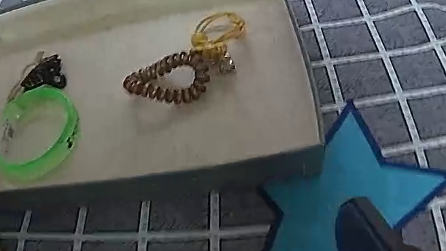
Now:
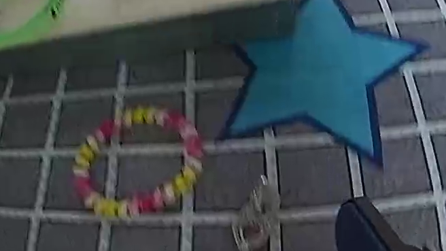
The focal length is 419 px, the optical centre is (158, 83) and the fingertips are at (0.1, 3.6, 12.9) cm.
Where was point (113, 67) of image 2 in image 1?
[134, 208]
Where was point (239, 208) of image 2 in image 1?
out of view
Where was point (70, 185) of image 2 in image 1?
out of view
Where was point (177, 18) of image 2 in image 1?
[201, 166]
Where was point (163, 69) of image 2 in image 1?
[185, 210]
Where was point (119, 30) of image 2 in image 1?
[140, 176]
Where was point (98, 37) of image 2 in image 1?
[117, 181]
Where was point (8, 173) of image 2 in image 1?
out of view
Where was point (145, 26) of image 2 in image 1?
[166, 173]
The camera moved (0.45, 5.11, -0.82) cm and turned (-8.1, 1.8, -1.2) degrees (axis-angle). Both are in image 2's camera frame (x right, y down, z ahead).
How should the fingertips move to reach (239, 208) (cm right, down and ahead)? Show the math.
Same point in image 1: out of view, so can't triangulate
Depth ≈ 19.7 cm
Right of the camera ≈ 4.0 cm
Down from the camera ≈ 6.2 cm
From the fingertips = (right, down, depth) - fingertips = (4.0, 6.2, 19.7) - (0.1, 3.6, 12.9) = (3.9, 2.6, 6.8) cm
Between the fingers? no
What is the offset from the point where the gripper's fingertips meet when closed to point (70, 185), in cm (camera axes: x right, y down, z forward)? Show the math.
Same point in image 1: out of view, so can't triangulate
Depth ≈ 22.8 cm
Right of the camera ≈ -4.9 cm
Down from the camera ≈ 5.7 cm
From the fingertips = (right, down, depth) - fingertips = (-4.9, 5.7, 22.8) - (0.1, 3.6, 12.9) = (-5.0, 2.1, 9.9) cm
Between the fingers? no
